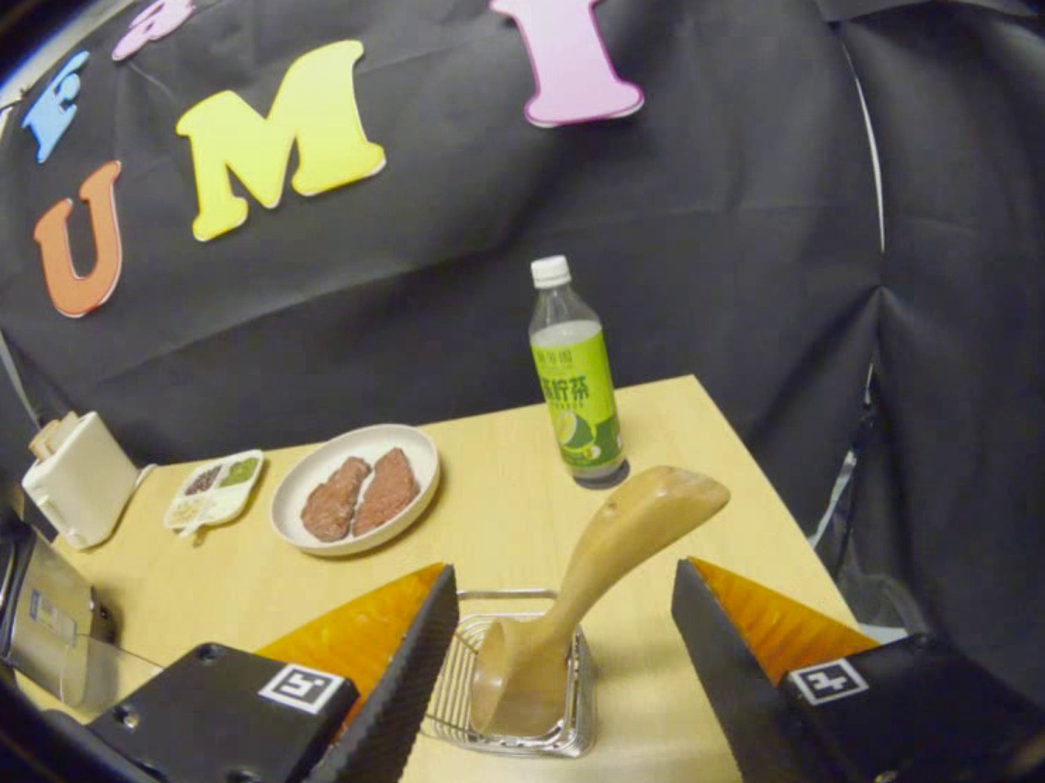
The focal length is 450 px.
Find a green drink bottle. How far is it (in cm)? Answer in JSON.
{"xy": [573, 378], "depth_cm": 35.4}
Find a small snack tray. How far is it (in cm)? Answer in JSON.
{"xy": [216, 492], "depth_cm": 46.7}
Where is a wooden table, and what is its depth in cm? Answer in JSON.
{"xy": [513, 497], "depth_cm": 40.2}
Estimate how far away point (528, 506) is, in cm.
38.7
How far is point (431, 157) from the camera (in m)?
0.516
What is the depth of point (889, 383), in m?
0.639
